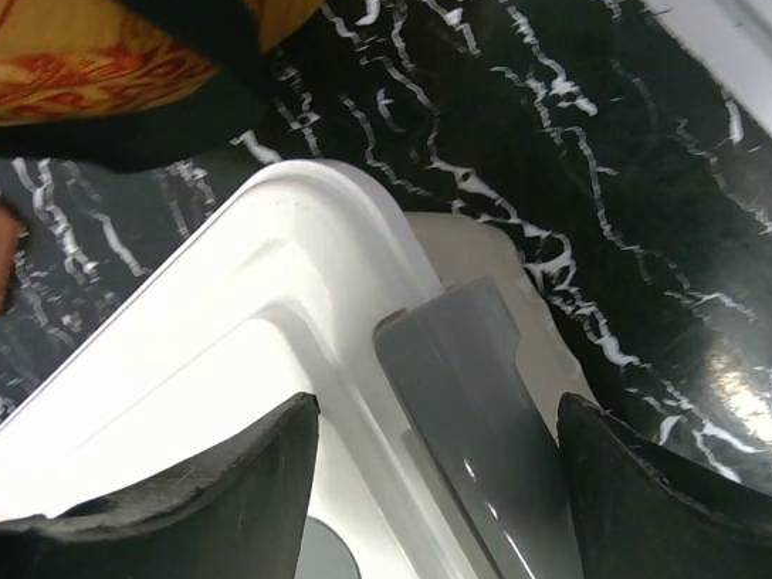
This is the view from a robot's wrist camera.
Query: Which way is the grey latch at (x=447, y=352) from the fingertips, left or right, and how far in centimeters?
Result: right by 0.2 centimetres
